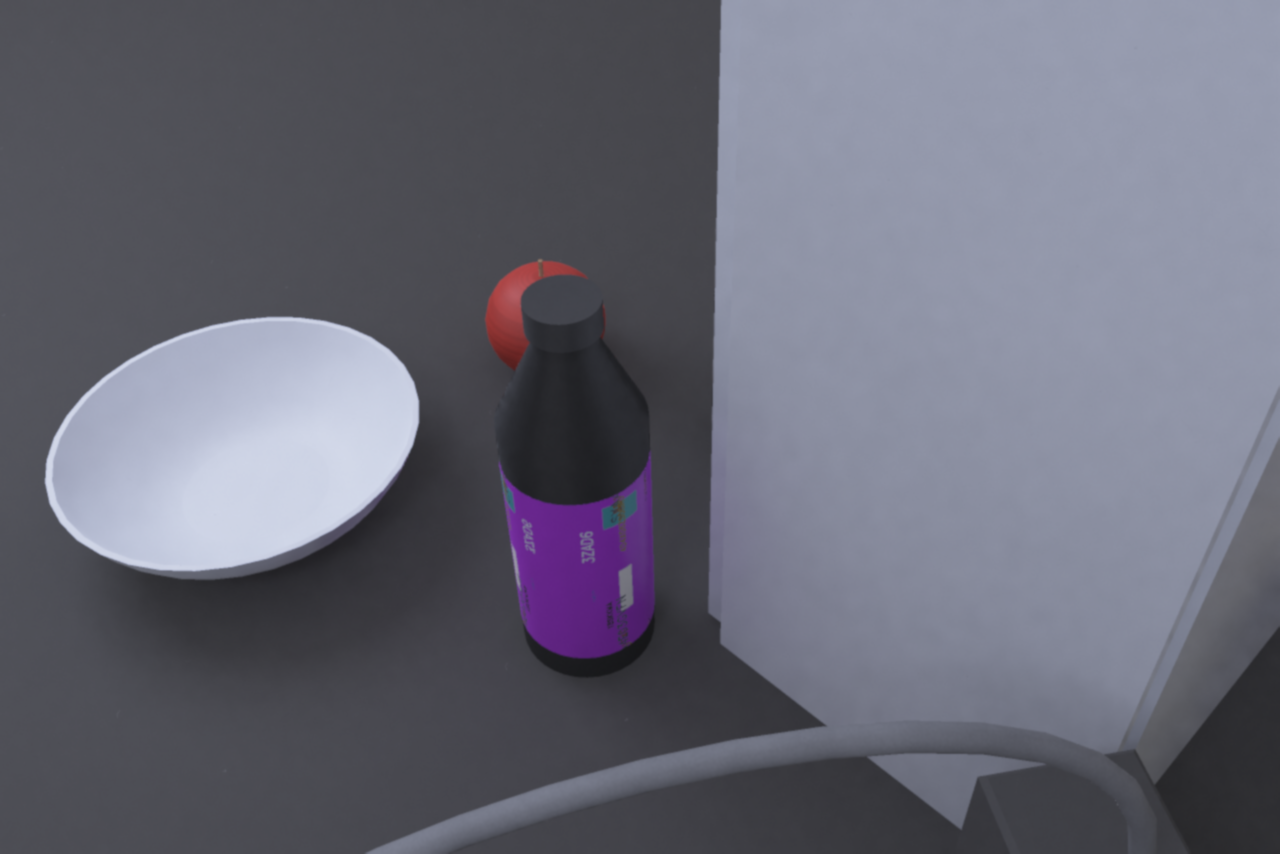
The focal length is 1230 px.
(1) How much distance separates the camera from the bottle at pixel (577, 486)?
[1] 47.1 centimetres [2] 95.5 centimetres
Solution: 1
(2) Does the camera see pixel (29, 695) at a greater distance than the bowl at pixel (233, 447)?
[1] Yes [2] No
Solution: 2
(3) From where this photo was taken, how far away is pixel (286, 422)?
[1] 67.8 centimetres [2] 136.8 centimetres
Solution: 1
(4) How far into the scene is pixel (56, 357), counting from the camera?
[1] 110.0 centimetres [2] 73.2 centimetres
Solution: 2
